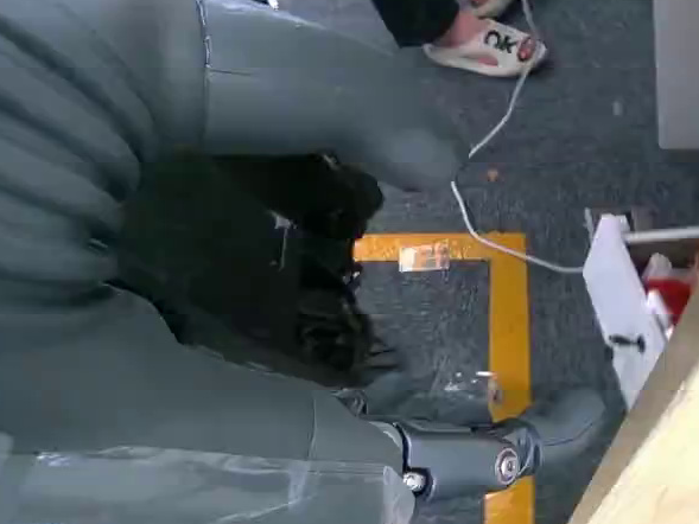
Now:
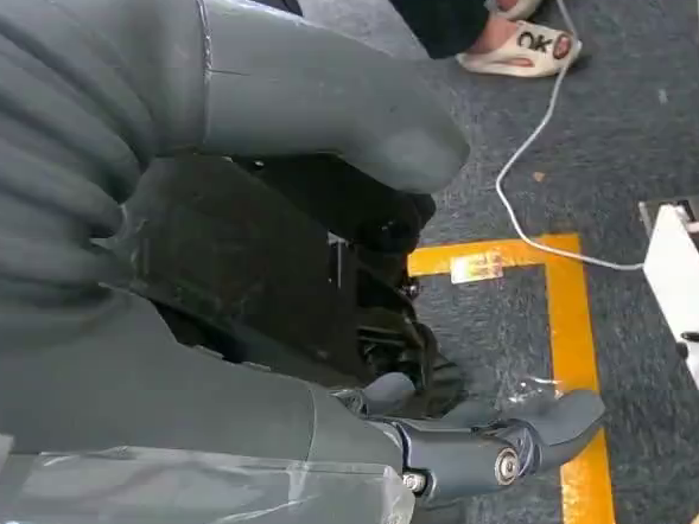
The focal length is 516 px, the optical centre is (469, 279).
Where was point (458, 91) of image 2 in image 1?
[422, 82]
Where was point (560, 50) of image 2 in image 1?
[525, 52]
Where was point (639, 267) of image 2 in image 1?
[579, 270]
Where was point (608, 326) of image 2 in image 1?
[544, 324]
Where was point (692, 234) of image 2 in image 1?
[628, 243]
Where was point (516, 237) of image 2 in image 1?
[465, 232]
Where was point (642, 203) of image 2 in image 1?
[588, 210]
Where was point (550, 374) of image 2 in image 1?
[485, 366]
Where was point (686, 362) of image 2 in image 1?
[612, 363]
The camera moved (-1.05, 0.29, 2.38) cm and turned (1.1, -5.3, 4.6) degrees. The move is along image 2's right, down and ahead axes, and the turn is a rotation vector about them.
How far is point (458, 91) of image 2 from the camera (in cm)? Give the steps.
In image 1: (422, 82)
Lens distortion: small
With the camera's turn undone = (422, 82) rotated by (-1.1, 5.3, -4.6) degrees = (455, 97)
Parallax in y = 97 − 91 = 6 px, too small to triangulate
Depth by eye ≈ 130.4 cm
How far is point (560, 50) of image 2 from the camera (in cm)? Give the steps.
In image 1: (525, 52)
Lens distortion: small
With the camera's turn undone = (525, 52) rotated by (-1.1, 5.3, -4.6) degrees = (555, 55)
Parallax in x = 555 − 560 = -5 px, too small to triangulate
Depth by eye ≈ 126.4 cm
